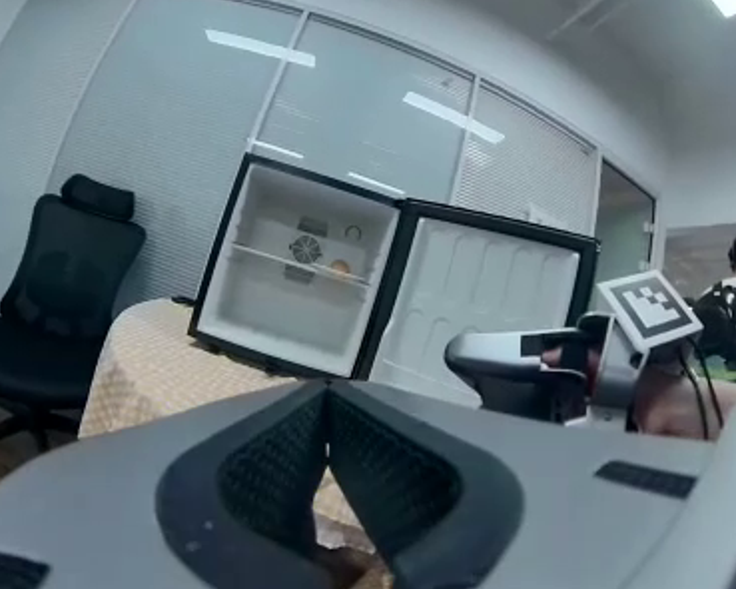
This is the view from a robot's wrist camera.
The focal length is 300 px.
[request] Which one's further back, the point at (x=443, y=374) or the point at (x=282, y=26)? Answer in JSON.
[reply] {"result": "point at (x=282, y=26)"}
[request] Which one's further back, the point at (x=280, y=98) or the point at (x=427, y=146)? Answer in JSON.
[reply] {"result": "point at (x=427, y=146)"}
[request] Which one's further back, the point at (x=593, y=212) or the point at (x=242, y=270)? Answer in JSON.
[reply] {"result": "point at (x=593, y=212)"}
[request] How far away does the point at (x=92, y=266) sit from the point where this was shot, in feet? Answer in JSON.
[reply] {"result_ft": 3.1}
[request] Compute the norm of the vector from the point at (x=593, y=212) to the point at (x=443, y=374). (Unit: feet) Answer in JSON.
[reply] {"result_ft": 6.7}
